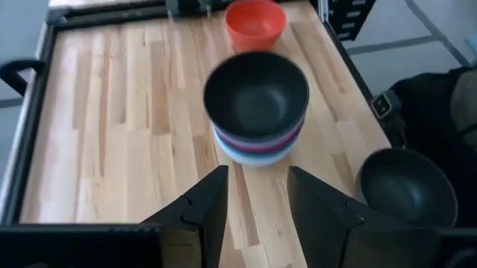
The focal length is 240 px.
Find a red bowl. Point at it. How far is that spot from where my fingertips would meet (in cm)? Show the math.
Where the fingertips would meet: pixel (262, 178), depth ≈ 11.0 cm
Red bowl: pixel (254, 23), depth ≈ 63.4 cm
Forward = object depth - fingertip depth = 63.4 - 11.0 = 52.4 cm
Right of the fingertips ≈ 2.8 cm
Down from the fingertips ≈ -31.7 cm
Distance = sqrt(forward^2 + right^2 + down^2) = sqrt(52.4^2 + 2.8^2 + (-31.7)^2) = 61.3 cm
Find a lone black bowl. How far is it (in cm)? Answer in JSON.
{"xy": [406, 187], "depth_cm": 43.4}
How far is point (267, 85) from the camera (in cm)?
37.9
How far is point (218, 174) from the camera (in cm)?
9.4
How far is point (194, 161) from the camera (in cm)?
48.0
